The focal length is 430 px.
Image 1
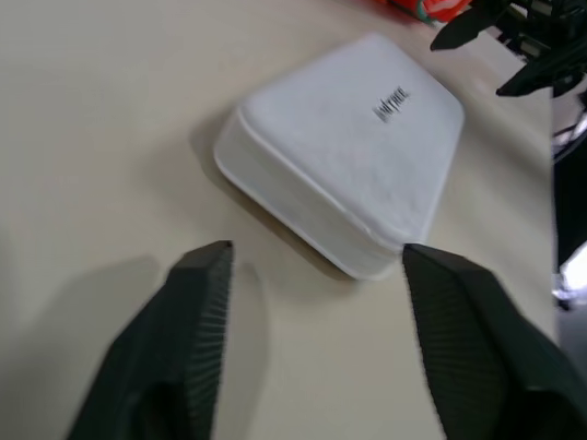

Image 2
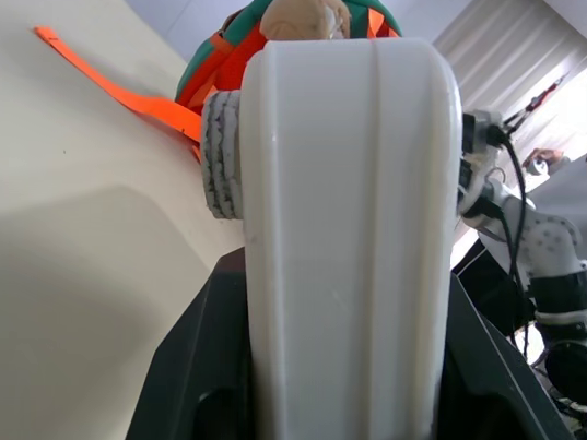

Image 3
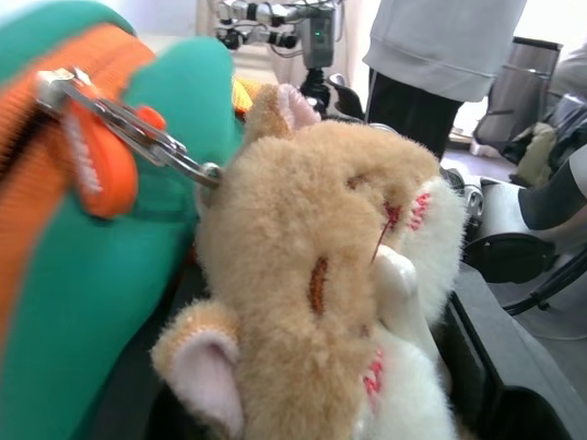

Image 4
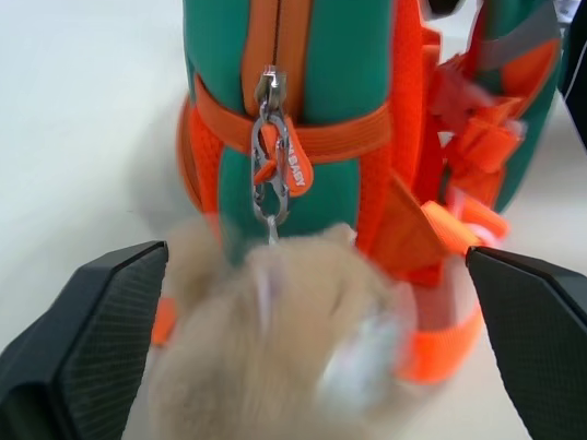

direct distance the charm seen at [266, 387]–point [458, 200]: 16.6 cm
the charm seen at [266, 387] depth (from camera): 10.0 cm
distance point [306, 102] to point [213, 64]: 3.3 cm
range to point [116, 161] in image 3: 6.4 cm
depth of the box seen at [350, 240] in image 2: 6.0 cm
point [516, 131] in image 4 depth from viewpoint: 20.8 cm
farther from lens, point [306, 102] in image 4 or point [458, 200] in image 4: point [458, 200] in image 4
